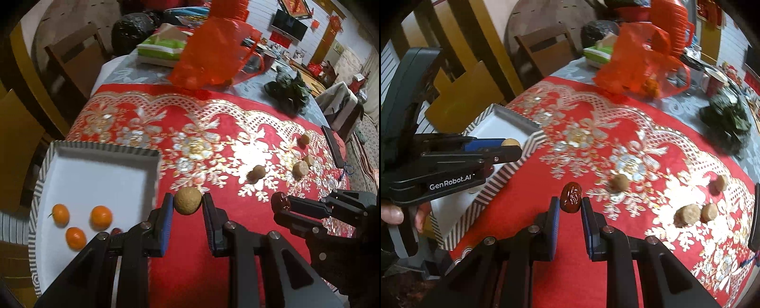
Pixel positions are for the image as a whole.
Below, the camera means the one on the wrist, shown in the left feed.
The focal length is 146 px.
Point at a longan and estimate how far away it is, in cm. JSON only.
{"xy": [188, 200], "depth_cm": 10.9}
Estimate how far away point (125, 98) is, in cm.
28.6
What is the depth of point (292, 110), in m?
0.343
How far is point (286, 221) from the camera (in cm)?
10.4
